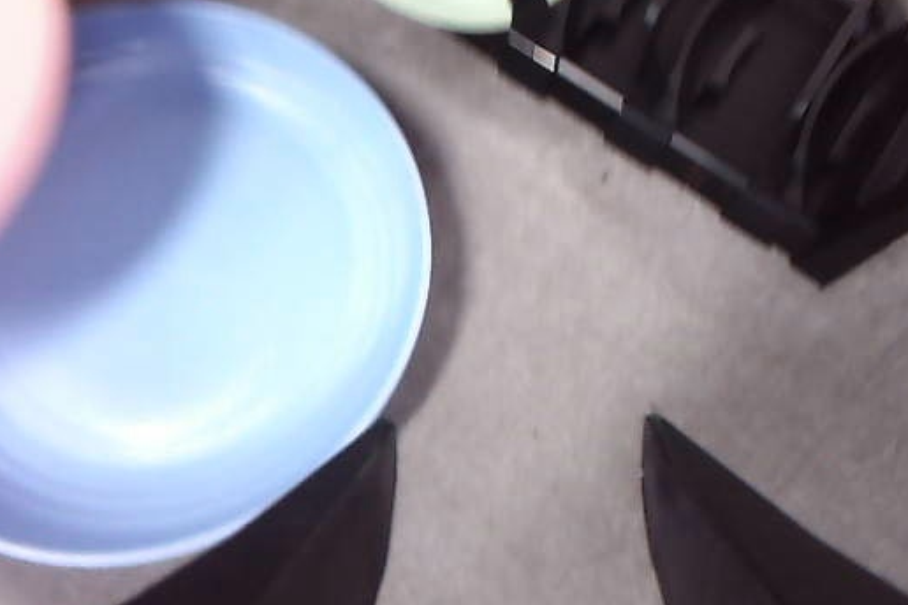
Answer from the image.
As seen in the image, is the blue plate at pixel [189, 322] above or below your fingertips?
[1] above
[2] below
1
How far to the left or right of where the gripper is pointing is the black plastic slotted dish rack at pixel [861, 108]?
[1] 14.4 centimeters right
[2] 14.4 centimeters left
1
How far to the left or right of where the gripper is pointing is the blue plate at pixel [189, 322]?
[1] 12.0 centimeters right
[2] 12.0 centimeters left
2
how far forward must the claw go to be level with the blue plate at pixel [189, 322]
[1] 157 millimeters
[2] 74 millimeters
1
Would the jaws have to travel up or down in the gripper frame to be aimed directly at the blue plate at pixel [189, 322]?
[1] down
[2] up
1
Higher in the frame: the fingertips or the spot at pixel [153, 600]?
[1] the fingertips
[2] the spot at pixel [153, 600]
1
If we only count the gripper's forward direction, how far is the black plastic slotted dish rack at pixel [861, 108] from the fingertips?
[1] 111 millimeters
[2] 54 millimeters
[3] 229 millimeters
3
